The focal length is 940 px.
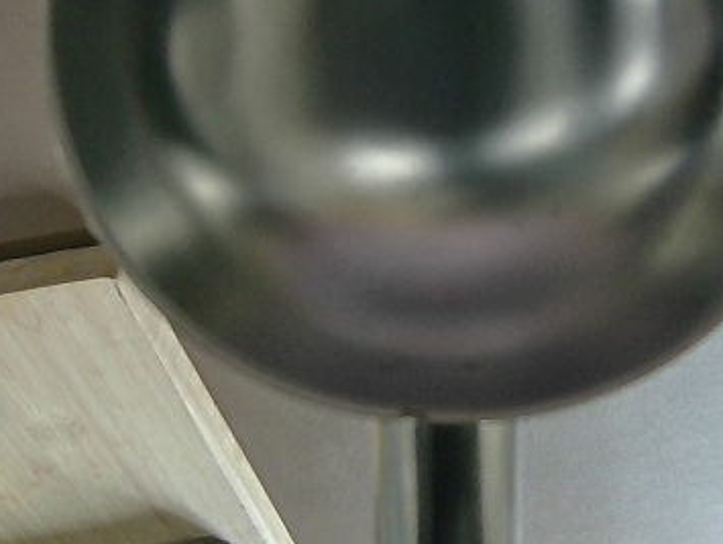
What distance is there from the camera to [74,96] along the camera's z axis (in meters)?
0.11

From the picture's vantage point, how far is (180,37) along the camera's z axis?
0.10 meters

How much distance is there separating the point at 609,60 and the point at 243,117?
4.1 centimetres

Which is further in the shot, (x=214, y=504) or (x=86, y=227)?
(x=214, y=504)

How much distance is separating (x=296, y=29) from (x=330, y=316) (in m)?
0.03

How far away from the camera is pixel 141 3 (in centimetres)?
10.1

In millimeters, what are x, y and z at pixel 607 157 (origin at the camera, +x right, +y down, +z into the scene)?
(27, -13, 104)

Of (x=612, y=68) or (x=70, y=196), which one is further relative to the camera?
(x=70, y=196)

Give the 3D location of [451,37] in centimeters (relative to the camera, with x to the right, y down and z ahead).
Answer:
(1.0, -2.5, 10.1)

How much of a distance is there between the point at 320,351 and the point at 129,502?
11.77 inches

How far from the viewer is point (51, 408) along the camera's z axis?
1.105 feet

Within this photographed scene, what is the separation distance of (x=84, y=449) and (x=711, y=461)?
10.08 inches

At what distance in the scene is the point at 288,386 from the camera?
11.7cm

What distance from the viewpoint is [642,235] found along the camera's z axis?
0.358 feet

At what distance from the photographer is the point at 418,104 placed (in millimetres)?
103

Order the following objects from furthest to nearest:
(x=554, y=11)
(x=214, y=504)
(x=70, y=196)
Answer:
(x=214, y=504)
(x=70, y=196)
(x=554, y=11)

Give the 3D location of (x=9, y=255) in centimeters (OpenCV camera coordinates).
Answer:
(-11.4, -0.5, 30.5)

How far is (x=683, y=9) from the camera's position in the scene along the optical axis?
0.336ft

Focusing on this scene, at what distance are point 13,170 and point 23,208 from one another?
0.051 feet

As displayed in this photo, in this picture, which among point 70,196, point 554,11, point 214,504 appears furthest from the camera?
point 214,504

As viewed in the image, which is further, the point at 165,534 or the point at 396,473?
the point at 165,534

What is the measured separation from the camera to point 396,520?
0.361 feet
